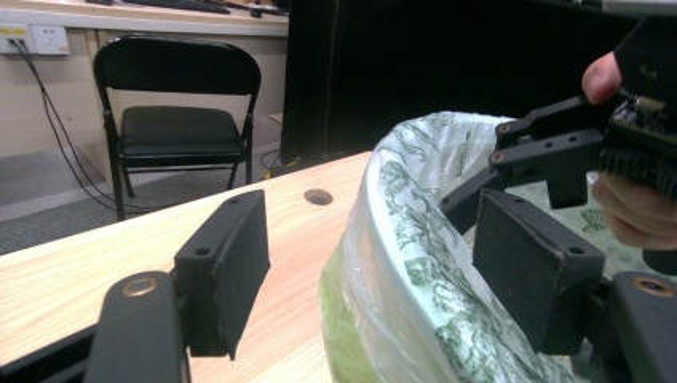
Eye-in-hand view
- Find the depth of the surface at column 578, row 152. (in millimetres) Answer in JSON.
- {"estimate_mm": 157}
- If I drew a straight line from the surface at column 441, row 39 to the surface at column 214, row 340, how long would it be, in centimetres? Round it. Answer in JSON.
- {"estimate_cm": 151}
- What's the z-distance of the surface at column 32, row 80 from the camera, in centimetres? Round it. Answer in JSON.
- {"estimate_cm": 113}
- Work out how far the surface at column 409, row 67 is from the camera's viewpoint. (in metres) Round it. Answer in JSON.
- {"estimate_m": 1.49}
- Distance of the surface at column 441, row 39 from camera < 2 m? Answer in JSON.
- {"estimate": true}
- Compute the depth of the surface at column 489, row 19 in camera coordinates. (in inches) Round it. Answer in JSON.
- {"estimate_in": 48}
